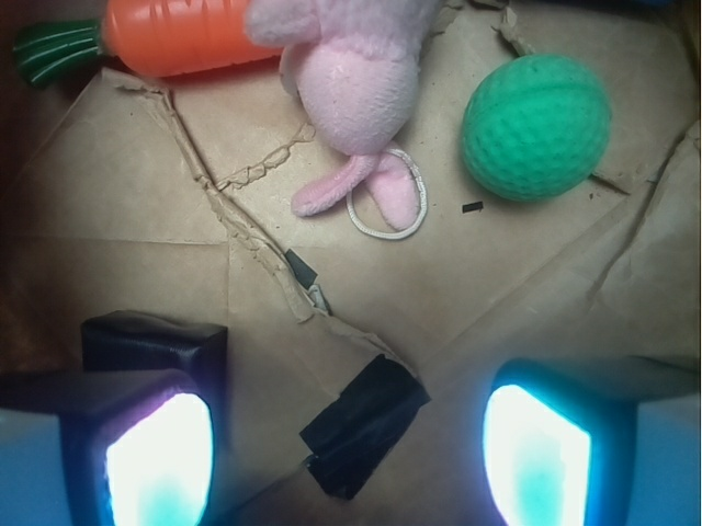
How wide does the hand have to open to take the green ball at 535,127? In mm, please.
38

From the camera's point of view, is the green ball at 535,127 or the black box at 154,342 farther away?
black box

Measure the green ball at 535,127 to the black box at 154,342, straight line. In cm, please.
12.5

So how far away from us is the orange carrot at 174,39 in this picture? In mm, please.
102

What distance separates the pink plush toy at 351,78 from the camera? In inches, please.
3.6

